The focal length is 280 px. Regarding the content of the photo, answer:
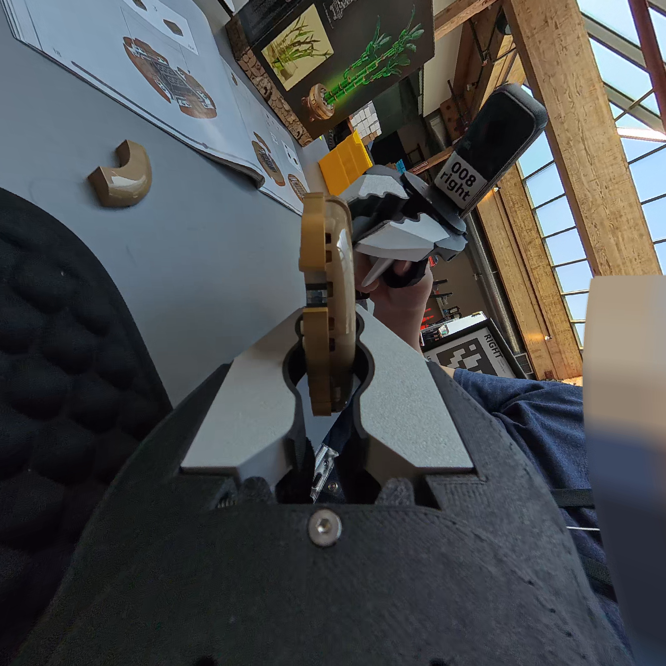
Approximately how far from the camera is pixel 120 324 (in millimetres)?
112

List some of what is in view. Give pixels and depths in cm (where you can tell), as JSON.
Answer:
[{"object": "tan lego ring", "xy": [326, 302]}, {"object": "grey tabletop", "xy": [202, 252], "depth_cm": 19.6}]

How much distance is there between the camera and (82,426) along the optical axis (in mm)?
91

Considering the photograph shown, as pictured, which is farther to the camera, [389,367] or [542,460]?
[542,460]

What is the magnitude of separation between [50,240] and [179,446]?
0.093 m

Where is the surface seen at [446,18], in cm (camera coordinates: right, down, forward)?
(143.5, -396.7, 352.9)

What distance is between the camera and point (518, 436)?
326mm

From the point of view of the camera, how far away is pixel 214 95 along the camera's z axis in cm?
26.1

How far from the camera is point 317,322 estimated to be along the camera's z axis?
93 mm

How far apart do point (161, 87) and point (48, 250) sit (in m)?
0.200

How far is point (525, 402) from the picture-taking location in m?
0.366

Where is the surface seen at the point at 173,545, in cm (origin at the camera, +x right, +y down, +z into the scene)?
(-2.7, 3.6, 4.8)

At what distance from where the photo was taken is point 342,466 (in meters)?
0.289

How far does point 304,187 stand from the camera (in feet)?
1.542

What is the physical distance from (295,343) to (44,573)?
0.092 metres

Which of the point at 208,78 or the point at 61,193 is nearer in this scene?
the point at 61,193

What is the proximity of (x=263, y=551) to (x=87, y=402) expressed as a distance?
8.7cm

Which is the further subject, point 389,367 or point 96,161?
point 96,161
